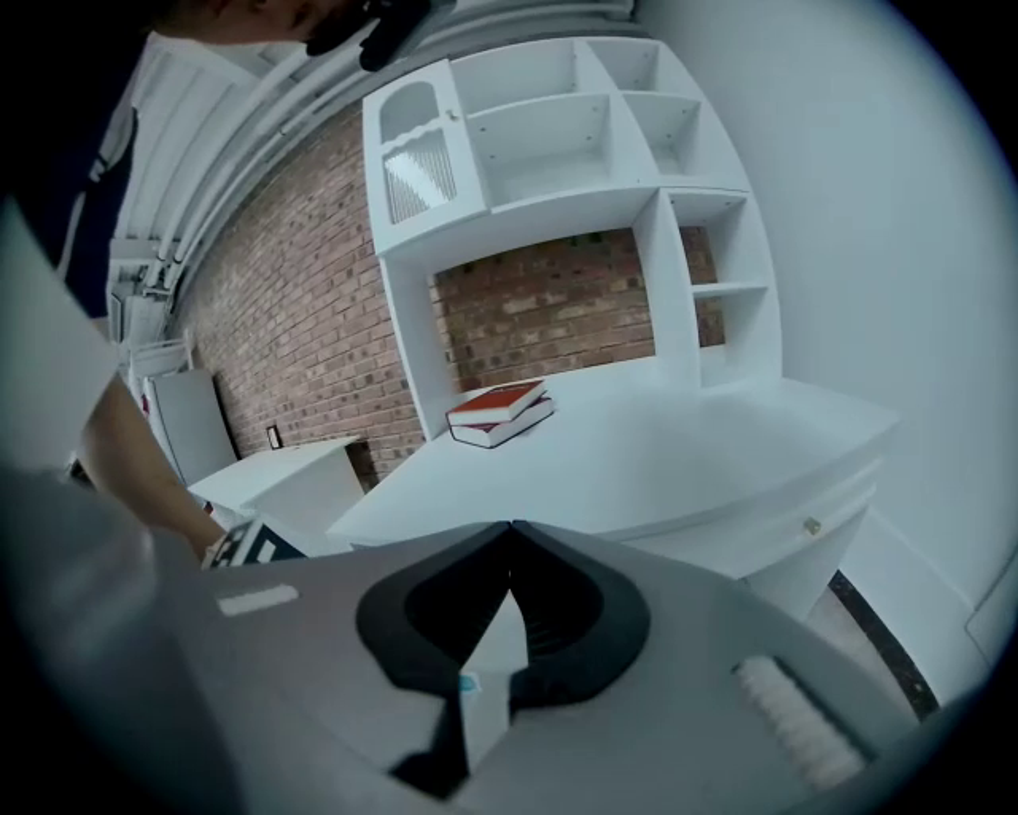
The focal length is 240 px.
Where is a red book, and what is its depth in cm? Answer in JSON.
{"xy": [474, 433], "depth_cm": 50.8}
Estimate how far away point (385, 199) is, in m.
0.462
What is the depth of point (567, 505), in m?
0.272
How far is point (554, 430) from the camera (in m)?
0.512
